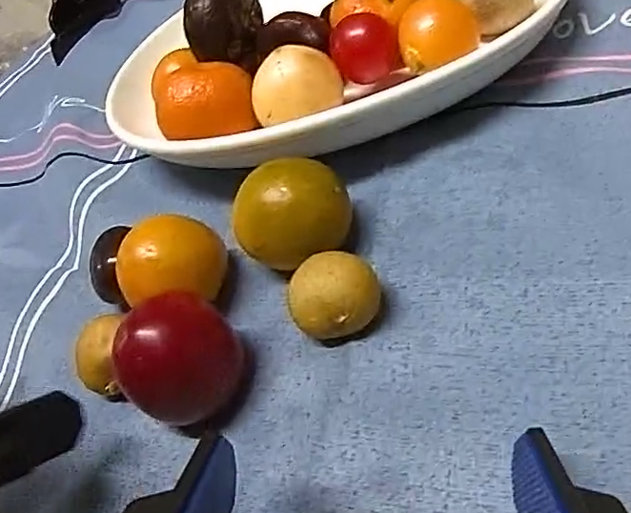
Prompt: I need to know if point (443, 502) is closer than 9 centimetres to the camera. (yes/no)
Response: no

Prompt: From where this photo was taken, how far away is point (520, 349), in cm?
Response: approximately 14.6 centimetres

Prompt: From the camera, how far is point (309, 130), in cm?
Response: approximately 20.1 centimetres

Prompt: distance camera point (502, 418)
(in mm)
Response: approximately 134 millimetres

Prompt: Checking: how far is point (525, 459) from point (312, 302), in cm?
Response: approximately 7.7 centimetres

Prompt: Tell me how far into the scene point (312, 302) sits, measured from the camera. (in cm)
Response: approximately 16.4 centimetres

